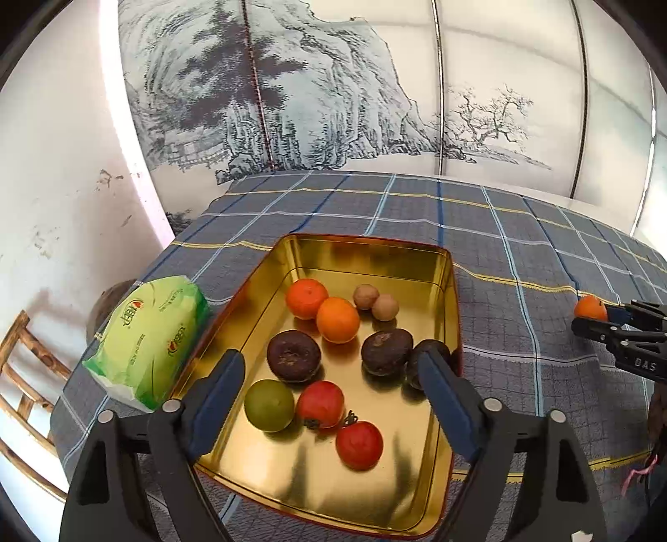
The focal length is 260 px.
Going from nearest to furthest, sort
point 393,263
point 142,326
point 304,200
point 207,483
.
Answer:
1. point 207,483
2. point 142,326
3. point 393,263
4. point 304,200

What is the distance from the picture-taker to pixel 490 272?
270 millimetres

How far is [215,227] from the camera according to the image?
430mm

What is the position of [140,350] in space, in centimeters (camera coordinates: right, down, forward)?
(-15.6, 5.5, 16.2)

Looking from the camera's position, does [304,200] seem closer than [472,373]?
No

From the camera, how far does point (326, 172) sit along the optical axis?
23.39 inches

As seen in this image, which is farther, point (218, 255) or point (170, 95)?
point (170, 95)

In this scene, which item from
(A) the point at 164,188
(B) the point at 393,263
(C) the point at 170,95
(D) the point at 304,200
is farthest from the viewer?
(A) the point at 164,188

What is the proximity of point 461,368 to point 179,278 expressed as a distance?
264 mm

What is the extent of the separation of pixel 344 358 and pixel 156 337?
0.16 metres

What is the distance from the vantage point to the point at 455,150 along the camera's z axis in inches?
23.47

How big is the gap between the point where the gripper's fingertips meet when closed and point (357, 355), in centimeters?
8.7

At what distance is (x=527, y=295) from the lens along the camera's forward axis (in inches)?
9.20

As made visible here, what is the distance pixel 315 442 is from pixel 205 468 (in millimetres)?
89

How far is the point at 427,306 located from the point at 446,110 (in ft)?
2.00

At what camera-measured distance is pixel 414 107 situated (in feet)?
1.77

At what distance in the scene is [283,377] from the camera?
7.17 inches

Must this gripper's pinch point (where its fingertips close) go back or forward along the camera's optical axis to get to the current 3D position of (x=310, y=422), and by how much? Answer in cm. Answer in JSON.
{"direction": "forward", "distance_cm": 1.9}

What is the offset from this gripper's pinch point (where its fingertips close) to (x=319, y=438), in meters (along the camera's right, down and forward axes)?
(-0.009, 0.075, 0.028)

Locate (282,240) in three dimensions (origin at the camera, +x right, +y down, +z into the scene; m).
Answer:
(-0.052, -0.045, 0.265)

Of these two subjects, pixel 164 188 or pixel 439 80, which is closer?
pixel 439 80

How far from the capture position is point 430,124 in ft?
1.85

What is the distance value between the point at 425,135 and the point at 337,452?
731mm

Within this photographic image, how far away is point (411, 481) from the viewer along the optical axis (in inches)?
5.00

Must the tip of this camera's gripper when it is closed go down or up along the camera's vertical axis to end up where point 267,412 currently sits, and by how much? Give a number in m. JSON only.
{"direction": "down", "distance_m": 0.048}

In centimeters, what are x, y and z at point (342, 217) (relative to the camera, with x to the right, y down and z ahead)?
(1.8, -10.6, 40.0)
